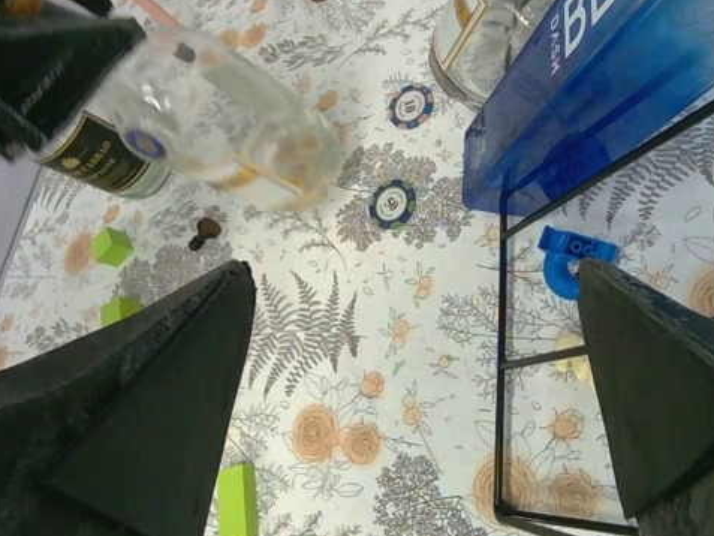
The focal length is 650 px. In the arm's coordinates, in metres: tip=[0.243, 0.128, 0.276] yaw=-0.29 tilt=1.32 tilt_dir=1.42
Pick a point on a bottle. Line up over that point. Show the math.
Bottle: pixel (211, 119)
Where the gripper would land: (645, 393)
Error right in the image ~ -0.221 m
Error up in the image ~ 0.167 m
Image right, in the arm's axes = (cos(yaw), sin(yaw)) = (cos(-0.29), sin(-0.29)) = (0.958, -0.286)
Image up, in the arm's axes = (-sin(yaw), cos(yaw)) = (0.286, 0.958)
Move = error right * image right + error up * image up = -0.221 * (0.958, -0.286) + 0.167 * (0.286, 0.958) = (-0.164, 0.223) m
New position = tip + move = (0.243, 0.128) + (-0.164, 0.223) = (0.079, 0.351) m
Length of the move = sqrt((-0.164)**2 + 0.223**2) = 0.277 m
Lined up already (within 0.02 m)? 0.277 >= 0.02, so no
